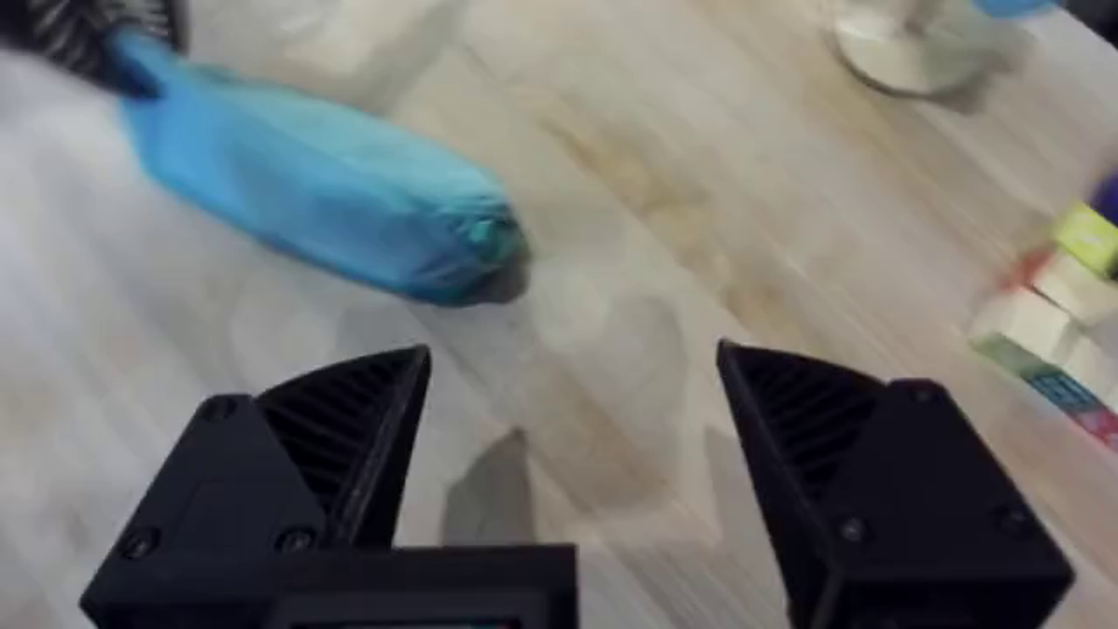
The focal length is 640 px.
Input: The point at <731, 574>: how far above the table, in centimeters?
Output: 0.0 centimeters.
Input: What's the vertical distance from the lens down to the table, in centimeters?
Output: 35.1 centimeters.
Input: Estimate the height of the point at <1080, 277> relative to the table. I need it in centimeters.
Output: 3.0 centimeters.
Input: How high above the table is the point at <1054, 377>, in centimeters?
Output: 2.1 centimeters.
